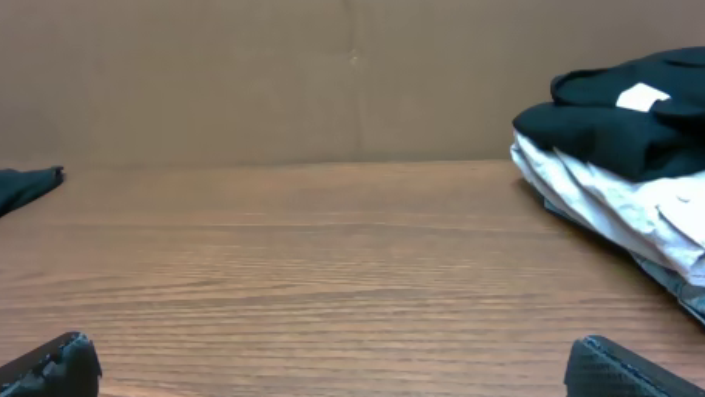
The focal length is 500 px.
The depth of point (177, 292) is 43.3 centimetres.
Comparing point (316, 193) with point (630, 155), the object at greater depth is point (316, 193).
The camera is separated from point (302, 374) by 34.0 centimetres.
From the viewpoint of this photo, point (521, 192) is 53.9 centimetres away.
